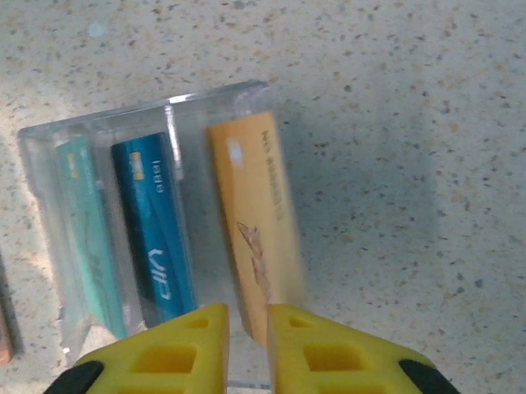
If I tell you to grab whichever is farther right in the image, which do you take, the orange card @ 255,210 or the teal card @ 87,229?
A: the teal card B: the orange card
B
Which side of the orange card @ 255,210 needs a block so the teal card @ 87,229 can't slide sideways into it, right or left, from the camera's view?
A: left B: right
A
